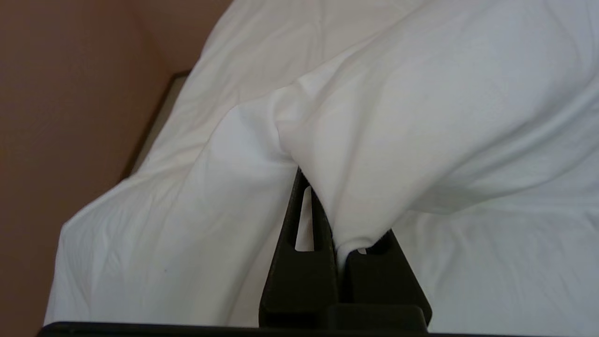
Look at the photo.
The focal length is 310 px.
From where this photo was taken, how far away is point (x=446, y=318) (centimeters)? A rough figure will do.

Approximately 34 centimeters.

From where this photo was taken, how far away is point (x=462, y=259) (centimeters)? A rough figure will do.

Approximately 38 centimeters.

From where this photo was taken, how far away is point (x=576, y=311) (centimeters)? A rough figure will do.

Approximately 33 centimeters.

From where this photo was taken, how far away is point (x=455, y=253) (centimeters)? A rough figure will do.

Approximately 39 centimeters.

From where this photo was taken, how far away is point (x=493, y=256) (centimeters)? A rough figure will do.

Approximately 38 centimeters.

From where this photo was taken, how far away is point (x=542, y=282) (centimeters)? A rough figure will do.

Approximately 35 centimeters.

